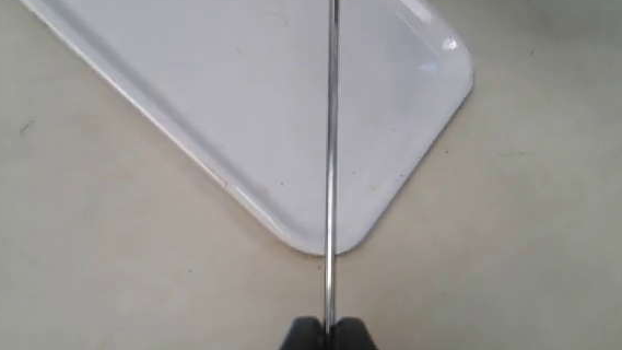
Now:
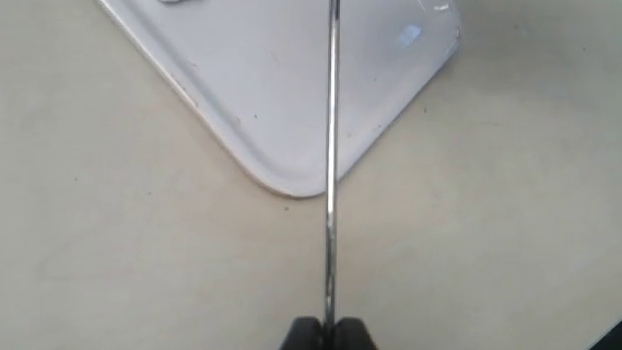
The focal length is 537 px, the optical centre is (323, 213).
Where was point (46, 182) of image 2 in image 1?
[98, 274]
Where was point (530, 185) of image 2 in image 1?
[566, 209]
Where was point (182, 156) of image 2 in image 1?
[216, 232]
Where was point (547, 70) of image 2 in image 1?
[570, 90]
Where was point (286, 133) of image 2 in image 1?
[312, 195]
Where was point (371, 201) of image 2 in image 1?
[401, 248]
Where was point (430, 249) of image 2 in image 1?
[466, 288]
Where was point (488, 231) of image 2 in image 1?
[525, 262]
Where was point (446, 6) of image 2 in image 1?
[455, 44]
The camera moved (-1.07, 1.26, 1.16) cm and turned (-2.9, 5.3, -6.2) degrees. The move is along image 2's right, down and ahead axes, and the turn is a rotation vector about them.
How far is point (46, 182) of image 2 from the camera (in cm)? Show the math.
In image 1: (98, 274)
Lens distortion: small
Without the rotation = (98, 274) rotated by (2.9, -5.3, 6.2) degrees = (34, 220)
Parallax in y = 220 − 182 = 38 px
Pixels from centre = 220 − 213 = 7 px
Depth = (focal length × move down − pixels from centre × move ahead) ÷ parallax = (537 × 1.26 − 7 × 1.16) ÷ 38 = (676.62 − 8.12) ÷ 38 = 668.5 ÷ 38 = 17.6 cm
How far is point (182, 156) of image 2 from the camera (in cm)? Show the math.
In image 1: (216, 232)
Lens distortion: small
Without the rotation = (216, 232) rotated by (2.9, -5.3, 6.2) degrees = (163, 190)
Parallax in y = 190 − 156 = 34 px
Pixels from centre = 190 − 213 = -23 px
Depth = (focal length × move down − pixels from centre × move ahead) ÷ parallax = (537 × 1.26 − (-23) × 1.16) ÷ 34 = (676.62 − (-26.68)) ÷ 34 = 703.3 ÷ 34 = 20.7 cm
